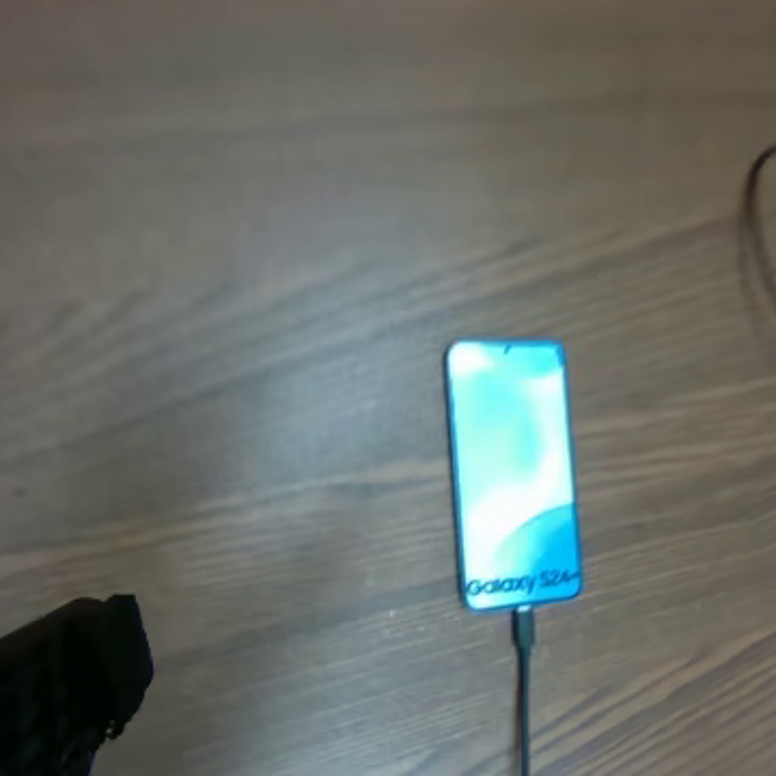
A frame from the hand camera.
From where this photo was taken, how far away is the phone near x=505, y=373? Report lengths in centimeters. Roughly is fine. Maybe 43 cm.
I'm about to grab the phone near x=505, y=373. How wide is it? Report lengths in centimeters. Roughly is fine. Probably around 8 cm.
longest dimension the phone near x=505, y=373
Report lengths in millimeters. 158 mm.
